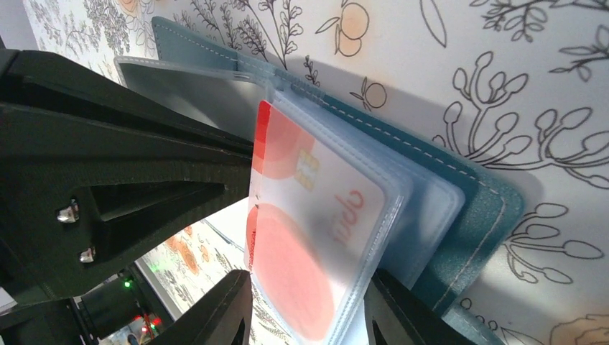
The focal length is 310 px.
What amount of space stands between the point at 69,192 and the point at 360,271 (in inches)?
3.27

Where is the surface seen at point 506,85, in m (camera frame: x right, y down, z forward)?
(0.041, -0.019, 0.063)

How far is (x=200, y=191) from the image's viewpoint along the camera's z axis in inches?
4.77

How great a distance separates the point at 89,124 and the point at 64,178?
1.6 centimetres

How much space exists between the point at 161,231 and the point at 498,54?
0.116 meters

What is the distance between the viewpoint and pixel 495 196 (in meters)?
0.071

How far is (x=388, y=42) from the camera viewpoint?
7.8 centimetres

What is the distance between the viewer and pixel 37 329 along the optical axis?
325 mm

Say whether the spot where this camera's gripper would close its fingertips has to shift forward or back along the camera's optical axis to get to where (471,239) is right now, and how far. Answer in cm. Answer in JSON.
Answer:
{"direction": "back", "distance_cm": 1.9}

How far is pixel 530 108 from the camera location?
0.202ft

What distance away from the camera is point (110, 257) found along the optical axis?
0.351 ft

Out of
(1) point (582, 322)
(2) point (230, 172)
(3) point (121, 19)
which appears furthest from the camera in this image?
(3) point (121, 19)

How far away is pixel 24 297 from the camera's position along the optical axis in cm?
9.9

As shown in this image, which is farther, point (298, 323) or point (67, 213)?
point (298, 323)

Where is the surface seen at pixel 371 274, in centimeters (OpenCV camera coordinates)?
(1.8, 2.8, 8.6)

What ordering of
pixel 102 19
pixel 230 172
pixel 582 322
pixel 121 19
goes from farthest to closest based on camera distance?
pixel 102 19, pixel 121 19, pixel 230 172, pixel 582 322

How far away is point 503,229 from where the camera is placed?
7.2 centimetres

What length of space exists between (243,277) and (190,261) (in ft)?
0.621

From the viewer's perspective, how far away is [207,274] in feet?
0.767

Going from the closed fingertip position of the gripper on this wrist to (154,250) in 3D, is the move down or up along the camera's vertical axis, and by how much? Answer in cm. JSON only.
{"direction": "down", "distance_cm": 4.7}

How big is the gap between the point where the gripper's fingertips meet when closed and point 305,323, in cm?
2.9

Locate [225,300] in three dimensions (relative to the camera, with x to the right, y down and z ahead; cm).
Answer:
(-1.9, 2.9, 7.1)

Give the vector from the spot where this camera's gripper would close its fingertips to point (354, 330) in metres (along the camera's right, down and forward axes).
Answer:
(0.015, 0.019, 0.009)

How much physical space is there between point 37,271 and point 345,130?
4.01 inches

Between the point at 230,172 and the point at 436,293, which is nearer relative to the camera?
the point at 436,293

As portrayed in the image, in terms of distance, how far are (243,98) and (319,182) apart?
51mm
